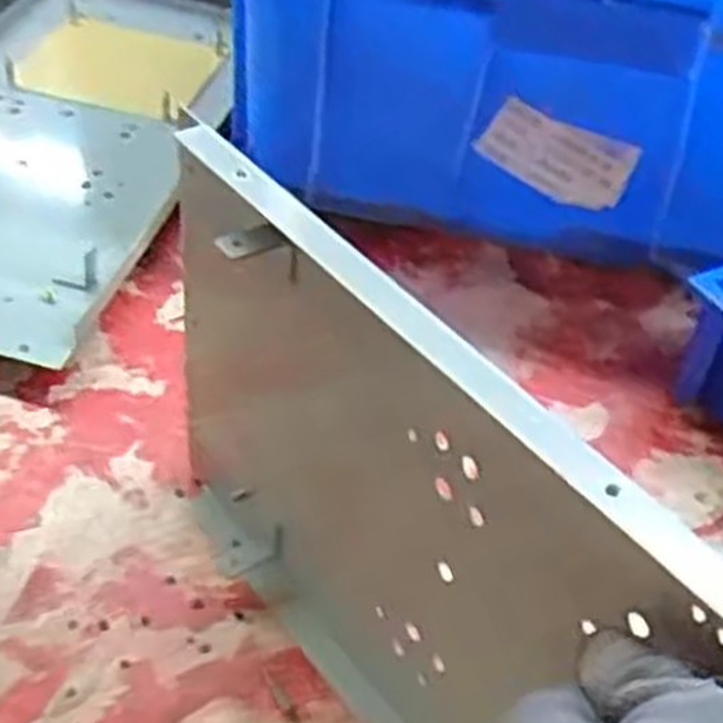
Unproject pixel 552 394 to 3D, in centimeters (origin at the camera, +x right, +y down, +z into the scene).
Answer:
(10.1, 1.8, 59.5)

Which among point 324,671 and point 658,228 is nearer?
point 324,671

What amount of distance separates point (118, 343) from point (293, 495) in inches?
5.28

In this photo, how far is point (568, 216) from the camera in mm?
658

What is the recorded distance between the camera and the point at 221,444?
1.802 ft

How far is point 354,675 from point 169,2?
1.892 feet

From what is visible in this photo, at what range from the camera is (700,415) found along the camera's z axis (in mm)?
596

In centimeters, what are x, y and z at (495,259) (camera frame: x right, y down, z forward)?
(8.0, -6.1, 67.7)

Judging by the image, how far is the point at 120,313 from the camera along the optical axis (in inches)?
23.82

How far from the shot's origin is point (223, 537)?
1.637 feet

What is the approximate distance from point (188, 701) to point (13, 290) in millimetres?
254

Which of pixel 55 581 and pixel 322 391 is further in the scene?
pixel 322 391

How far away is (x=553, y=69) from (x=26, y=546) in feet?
1.188

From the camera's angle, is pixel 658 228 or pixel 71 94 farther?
pixel 71 94

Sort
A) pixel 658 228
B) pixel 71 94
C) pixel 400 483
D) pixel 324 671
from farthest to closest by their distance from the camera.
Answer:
pixel 71 94 → pixel 658 228 → pixel 400 483 → pixel 324 671

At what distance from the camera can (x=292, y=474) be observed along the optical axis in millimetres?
546

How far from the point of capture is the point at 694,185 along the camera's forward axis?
2.051ft

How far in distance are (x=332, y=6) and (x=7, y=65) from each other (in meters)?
0.254

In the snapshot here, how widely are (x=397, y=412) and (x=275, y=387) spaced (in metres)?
0.070

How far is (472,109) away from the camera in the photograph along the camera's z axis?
62.0 centimetres

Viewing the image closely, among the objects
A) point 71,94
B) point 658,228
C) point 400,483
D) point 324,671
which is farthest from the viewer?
point 71,94

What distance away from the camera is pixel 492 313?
0.641 meters

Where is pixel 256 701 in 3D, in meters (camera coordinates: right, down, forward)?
(-0.043, 0.138, 0.442)
